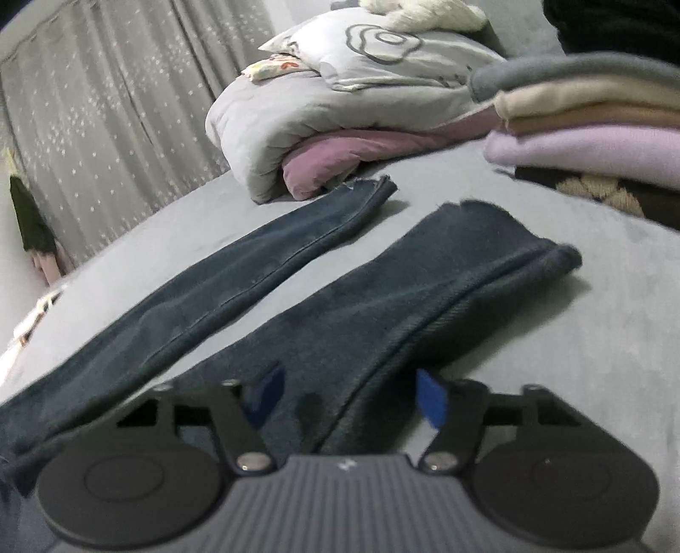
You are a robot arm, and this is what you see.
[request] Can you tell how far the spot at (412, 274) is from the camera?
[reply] 18 cm
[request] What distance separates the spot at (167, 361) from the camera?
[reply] 26 cm
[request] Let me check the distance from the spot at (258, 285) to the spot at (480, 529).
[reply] 28 cm
